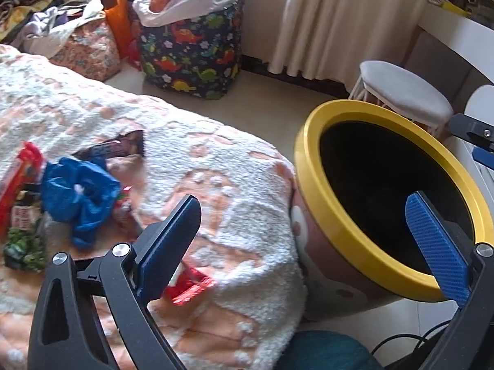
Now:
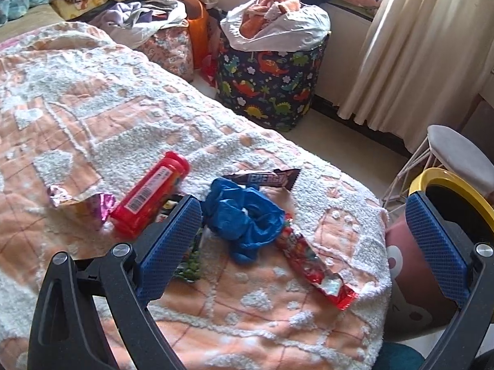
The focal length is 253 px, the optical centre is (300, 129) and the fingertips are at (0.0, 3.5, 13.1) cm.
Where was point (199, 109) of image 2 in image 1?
[69, 93]
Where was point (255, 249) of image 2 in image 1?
[89, 231]
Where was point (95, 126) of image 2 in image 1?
out of view
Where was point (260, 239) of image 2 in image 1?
[92, 218]
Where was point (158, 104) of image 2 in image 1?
[32, 99]
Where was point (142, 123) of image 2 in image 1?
[16, 122]
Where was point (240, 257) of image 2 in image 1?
[75, 241]
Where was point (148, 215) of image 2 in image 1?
[6, 209]
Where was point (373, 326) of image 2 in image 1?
[261, 320]
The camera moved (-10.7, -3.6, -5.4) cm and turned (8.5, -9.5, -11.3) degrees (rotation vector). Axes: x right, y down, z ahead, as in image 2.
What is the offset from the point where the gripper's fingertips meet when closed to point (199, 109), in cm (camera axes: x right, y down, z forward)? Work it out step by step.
Same point in image 1: (69, 93)
Lens distortion: too large to triangulate
Depth by eye: about 32.6 cm
Right of the camera: about -13.8 cm
Down from the camera: about -2.8 cm
Offset = (right, down, depth) - fingertips = (-13.8, -2.8, 32.6) - (0.0, 3.5, 13.1) = (-13.8, -6.3, 19.5) cm
Between the fingers? no
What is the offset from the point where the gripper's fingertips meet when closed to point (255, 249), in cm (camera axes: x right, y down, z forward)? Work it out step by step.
Same point in image 1: (89, 231)
Lens distortion: too large to triangulate
Depth by eye: about 19.4 cm
Right of the camera: about -3.8 cm
Down from the camera: about 10.1 cm
Offset = (right, down, depth) - fingertips = (-3.8, 10.1, 19.4) - (0.0, 3.5, 13.1) = (-3.8, 6.6, 6.3) cm
Between the fingers? no
